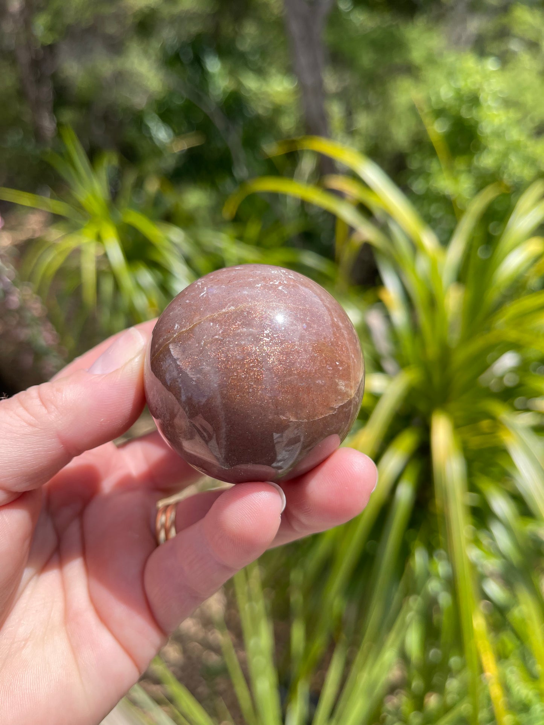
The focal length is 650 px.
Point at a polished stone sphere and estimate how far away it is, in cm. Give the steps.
Pixel: (253, 373)
Edges: (190, 462), (318, 286)
Span in pixels = √((318 - 190)² + (462 - 286)²) = 218 px
True span ≈ 5.3 cm
Depth = focal length × true span / span in pixels = 650 × 5.3 / 218 = 15.8 cm
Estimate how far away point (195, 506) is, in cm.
21.1
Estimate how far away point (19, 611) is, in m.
0.186
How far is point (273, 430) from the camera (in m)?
0.154
